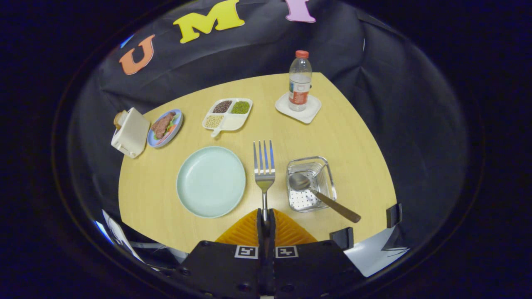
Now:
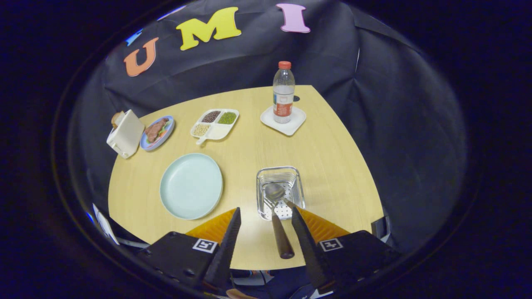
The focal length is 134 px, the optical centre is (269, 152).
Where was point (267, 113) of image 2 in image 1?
[282, 101]
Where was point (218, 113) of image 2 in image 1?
[230, 102]
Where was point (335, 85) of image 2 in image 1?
[342, 72]
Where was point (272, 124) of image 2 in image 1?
[288, 112]
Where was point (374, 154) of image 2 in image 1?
[383, 141]
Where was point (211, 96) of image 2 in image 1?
[219, 86]
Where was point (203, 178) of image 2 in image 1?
[223, 171]
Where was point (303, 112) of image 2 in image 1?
[317, 99]
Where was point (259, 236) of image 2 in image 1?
hidden
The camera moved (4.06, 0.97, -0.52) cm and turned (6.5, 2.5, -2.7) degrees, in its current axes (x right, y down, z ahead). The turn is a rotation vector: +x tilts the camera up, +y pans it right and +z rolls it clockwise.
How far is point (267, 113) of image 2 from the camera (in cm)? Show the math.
Same point in image 1: (282, 101)
Lens distortion: too large to triangulate
Depth ≈ 47.4 cm
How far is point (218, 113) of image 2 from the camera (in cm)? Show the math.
Same point in image 1: (230, 102)
Lens distortion: too large to triangulate
Depth ≈ 48.6 cm
